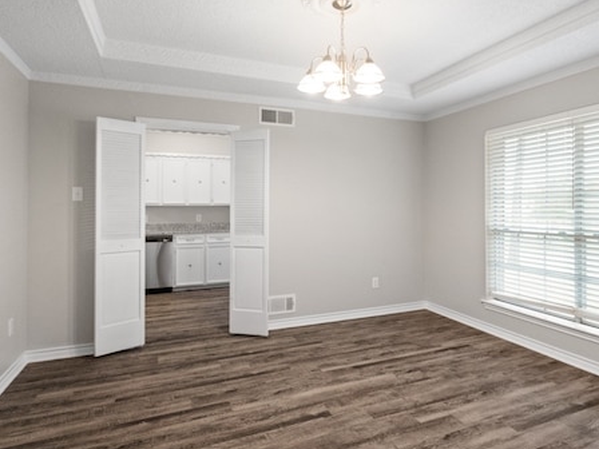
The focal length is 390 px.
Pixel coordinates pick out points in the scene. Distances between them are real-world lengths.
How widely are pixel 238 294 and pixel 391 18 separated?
10.0 ft

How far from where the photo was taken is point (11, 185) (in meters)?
3.34

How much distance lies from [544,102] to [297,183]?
270 cm

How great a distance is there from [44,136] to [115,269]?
1.35 metres

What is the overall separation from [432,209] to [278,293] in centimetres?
228

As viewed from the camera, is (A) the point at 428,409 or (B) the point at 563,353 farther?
(B) the point at 563,353

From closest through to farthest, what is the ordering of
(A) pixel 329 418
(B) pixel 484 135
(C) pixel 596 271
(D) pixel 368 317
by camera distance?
(A) pixel 329 418, (C) pixel 596 271, (B) pixel 484 135, (D) pixel 368 317

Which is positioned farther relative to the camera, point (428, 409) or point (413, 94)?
point (413, 94)

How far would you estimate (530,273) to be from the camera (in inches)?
145

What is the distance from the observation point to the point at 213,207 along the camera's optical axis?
7690mm

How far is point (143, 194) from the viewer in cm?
392

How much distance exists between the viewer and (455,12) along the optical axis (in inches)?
105

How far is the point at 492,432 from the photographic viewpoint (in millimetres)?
2267

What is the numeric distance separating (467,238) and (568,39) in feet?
7.63

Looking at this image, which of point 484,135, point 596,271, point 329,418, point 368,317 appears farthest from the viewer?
point 368,317

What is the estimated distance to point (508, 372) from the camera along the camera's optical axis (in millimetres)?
3085

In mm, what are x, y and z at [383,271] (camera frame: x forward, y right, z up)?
(4982, 1106, -619)

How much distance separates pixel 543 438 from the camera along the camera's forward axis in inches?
85.4

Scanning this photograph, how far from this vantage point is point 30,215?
12.3ft

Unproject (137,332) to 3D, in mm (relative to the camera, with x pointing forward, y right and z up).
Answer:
(3993, -1552, -1043)

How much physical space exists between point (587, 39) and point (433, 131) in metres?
2.34

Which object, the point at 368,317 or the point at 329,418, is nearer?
the point at 329,418

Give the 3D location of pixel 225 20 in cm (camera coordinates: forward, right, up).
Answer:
(299, -55, 155)
